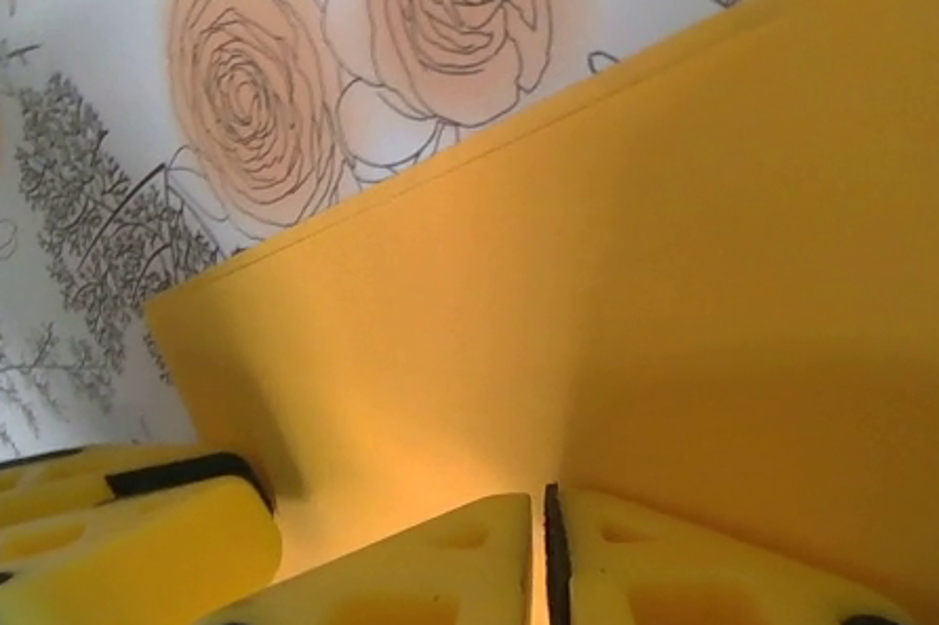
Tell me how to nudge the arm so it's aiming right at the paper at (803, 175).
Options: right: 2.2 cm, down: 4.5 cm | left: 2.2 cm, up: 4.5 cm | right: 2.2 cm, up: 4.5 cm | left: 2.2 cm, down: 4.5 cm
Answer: right: 2.2 cm, up: 4.5 cm
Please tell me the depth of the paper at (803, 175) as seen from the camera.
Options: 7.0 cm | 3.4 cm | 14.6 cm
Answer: 7.0 cm
